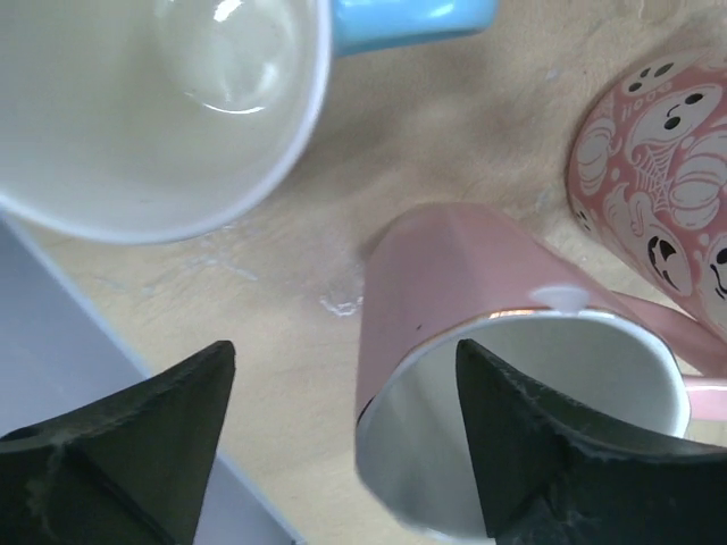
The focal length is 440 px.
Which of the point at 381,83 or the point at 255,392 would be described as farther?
the point at 255,392

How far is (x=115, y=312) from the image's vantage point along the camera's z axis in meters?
0.218

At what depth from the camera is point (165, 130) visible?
0.147 m

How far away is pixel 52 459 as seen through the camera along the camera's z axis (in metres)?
0.062

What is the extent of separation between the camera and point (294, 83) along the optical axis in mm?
169

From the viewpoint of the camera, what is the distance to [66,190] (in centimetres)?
9.4

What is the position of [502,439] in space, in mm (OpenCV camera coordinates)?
(30, 36, 98)

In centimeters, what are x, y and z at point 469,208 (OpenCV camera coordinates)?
(4.3, -2.9, 18.8)

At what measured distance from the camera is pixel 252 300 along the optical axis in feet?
0.712

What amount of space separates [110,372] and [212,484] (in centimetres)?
9.5

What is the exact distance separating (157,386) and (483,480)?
84 millimetres

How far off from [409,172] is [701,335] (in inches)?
4.73

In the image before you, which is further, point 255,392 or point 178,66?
point 255,392

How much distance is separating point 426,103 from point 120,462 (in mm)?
160

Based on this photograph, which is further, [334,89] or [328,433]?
[328,433]

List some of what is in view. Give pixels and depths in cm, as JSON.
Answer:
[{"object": "pink ghost-printed mug", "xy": [670, 193], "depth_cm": 12.6}, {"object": "blue handle", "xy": [407, 18], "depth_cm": 8.4}]

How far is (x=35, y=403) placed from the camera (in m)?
0.209

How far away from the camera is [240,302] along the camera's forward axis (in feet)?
0.714
